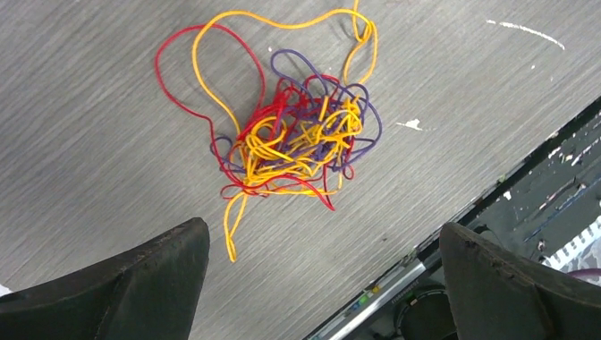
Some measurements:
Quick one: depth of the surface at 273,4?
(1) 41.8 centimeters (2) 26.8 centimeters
2
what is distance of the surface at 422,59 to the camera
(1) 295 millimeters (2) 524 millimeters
1
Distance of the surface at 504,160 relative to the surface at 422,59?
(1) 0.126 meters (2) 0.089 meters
1
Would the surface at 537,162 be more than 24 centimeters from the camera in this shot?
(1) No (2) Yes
2
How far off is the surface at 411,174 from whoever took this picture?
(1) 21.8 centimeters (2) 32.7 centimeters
2
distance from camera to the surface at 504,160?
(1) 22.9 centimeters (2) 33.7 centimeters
2
